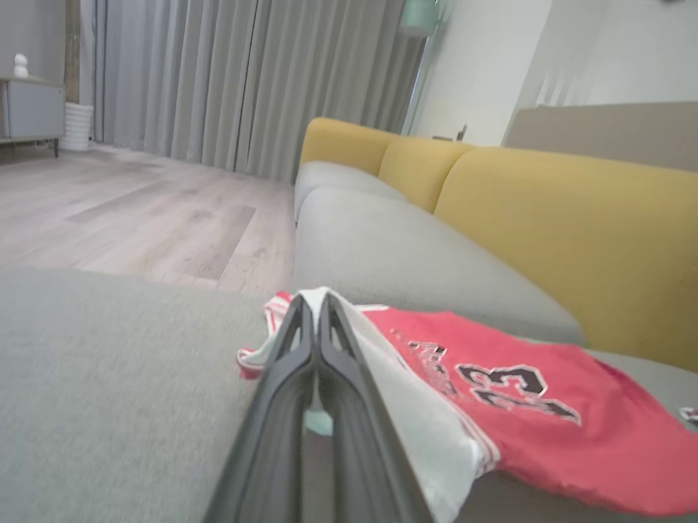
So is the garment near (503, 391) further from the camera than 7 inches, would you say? yep
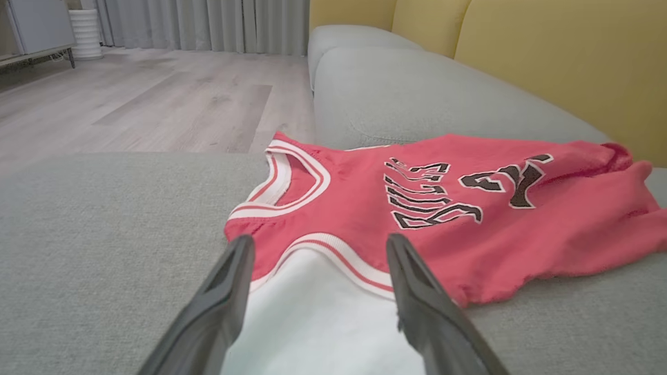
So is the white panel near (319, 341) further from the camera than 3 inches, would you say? yep
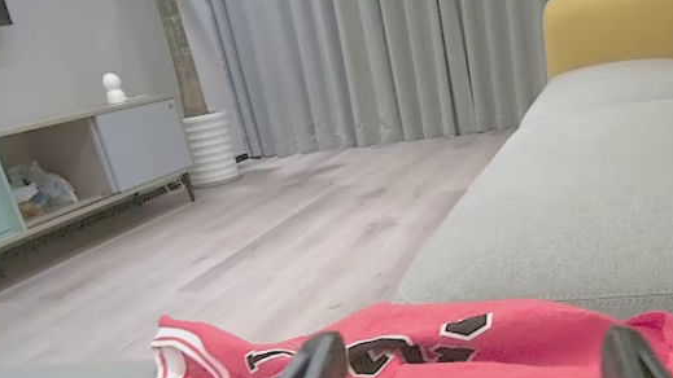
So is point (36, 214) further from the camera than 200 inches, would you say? nope
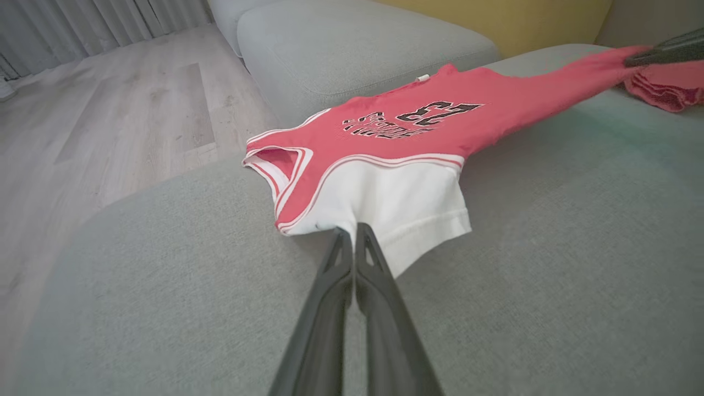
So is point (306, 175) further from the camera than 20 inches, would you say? nope
